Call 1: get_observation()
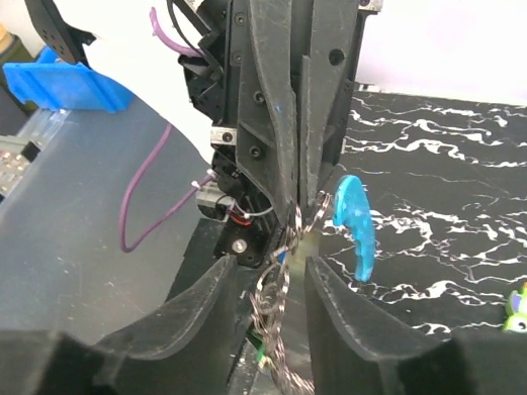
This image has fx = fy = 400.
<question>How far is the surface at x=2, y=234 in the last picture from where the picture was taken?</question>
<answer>0.655 m</answer>
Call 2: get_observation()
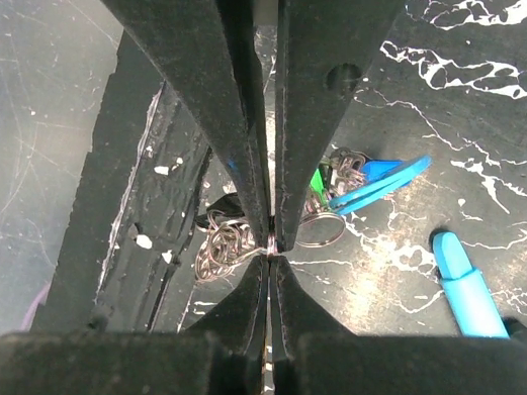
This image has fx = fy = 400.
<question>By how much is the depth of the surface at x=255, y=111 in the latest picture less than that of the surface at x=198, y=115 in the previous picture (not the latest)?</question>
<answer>0.332 m</answer>
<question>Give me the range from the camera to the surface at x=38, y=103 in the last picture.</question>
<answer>0.415 m</answer>
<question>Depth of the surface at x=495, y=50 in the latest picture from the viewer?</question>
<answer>0.319 m</answer>
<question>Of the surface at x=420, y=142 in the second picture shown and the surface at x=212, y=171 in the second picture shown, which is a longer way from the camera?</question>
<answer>the surface at x=212, y=171 in the second picture shown</answer>
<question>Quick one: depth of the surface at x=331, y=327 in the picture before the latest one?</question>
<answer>0.080 m</answer>
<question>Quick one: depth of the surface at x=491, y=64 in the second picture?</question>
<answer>0.320 m</answer>
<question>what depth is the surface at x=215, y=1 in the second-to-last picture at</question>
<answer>0.266 m</answer>
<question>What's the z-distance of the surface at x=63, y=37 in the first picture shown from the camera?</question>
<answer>0.428 m</answer>
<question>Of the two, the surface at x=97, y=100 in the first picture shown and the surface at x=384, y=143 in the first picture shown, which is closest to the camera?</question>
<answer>the surface at x=384, y=143 in the first picture shown</answer>
